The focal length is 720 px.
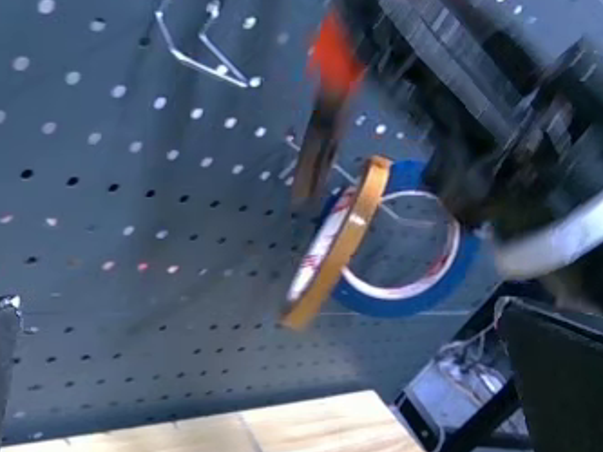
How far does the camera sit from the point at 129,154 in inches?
12.90

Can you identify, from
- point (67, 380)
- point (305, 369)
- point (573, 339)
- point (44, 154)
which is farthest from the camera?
point (305, 369)

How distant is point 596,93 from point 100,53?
0.179m

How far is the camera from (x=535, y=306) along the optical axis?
0.106 m

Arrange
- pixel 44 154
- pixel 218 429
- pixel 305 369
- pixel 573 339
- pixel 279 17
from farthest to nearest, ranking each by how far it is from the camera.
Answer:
1. pixel 305 369
2. pixel 218 429
3. pixel 279 17
4. pixel 44 154
5. pixel 573 339

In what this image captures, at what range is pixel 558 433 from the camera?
0.313 feet

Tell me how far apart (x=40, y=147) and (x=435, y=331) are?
0.546 metres

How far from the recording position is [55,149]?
29.8 cm

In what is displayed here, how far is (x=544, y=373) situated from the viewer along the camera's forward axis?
0.100 metres

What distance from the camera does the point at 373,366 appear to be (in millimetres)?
707

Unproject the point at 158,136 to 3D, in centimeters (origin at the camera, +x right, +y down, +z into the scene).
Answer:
(-6.7, -4.2, 33.3)

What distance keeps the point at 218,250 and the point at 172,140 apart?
0.098 m

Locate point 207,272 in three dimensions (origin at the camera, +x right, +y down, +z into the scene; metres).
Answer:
(-0.057, 0.028, 0.428)

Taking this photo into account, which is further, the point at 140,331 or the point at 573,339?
the point at 140,331

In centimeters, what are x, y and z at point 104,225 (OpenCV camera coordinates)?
(-9.8, -0.1, 34.7)

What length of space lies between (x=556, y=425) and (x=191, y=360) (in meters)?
0.406

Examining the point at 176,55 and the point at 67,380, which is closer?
the point at 176,55

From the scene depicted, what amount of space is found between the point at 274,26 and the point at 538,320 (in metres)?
0.259

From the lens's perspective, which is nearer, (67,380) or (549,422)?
(549,422)

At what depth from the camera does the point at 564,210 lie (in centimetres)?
24.7

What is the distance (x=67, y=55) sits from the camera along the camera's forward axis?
0.902 ft

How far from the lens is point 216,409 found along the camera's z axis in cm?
55.2

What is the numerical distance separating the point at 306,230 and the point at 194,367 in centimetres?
12.6
